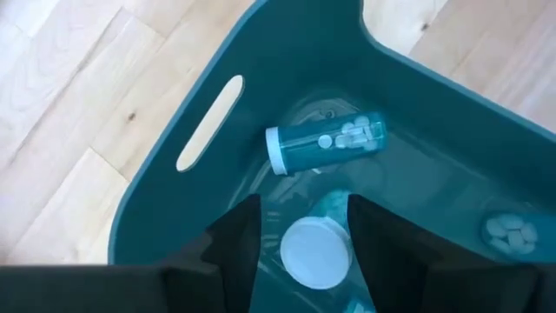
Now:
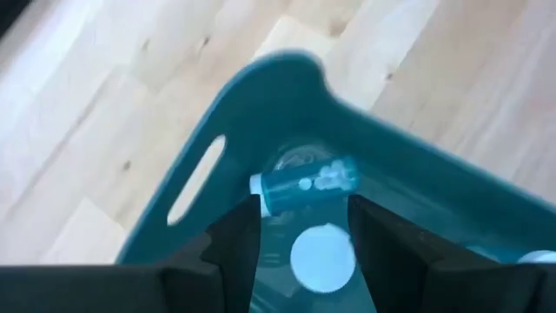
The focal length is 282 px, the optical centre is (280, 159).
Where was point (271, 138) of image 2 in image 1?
[291, 88]
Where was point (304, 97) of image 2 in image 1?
[334, 36]
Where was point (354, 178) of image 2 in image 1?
[380, 137]
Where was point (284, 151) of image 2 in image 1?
[304, 104]
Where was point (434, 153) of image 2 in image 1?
[483, 104]
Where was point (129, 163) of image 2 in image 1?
[133, 113]
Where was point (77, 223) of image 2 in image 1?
[80, 177]
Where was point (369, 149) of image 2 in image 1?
[401, 104]
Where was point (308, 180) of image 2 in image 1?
[329, 137]
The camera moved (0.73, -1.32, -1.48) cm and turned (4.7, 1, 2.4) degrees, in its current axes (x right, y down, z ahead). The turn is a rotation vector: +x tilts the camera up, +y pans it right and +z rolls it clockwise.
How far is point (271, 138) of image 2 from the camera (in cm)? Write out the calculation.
Same point in image 1: (291, 88)
Lens distortion: small
Without the rotation = (291, 88) rotated by (-4.7, -1, -2.4) degrees = (283, 112)
Disparity in y = 112 − 138 = -26 px
Pixels from centre = 112 − 159 = -47 px
Depth = (focal length × move down − pixels from centre × move ahead) ÷ disparity = (282 × (-1.32) − (-47) × (-1.48)) ÷ (-26) = (-372.24 − 69.56) ÷ (-26) = -441.8 ÷ (-26) = 17.0 cm
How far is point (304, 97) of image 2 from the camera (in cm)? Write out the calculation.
Same point in image 1: (334, 36)
Lens distortion: small
Without the rotation = (334, 36) rotated by (-4.7, -1, -2.4) degrees = (323, 61)
Disparity in y = 61 − 97 = -36 px
Pixels from centre = 61 − 159 = -98 px
Depth = (focal length × move down − pixels from centre × move ahead) ÷ disparity = (282 × (-1.32) − (-98) × (-1.48)) ÷ (-36) = (-372.24 − 145.04) ÷ (-36) = -517.28 ÷ (-36) = 14.4 cm
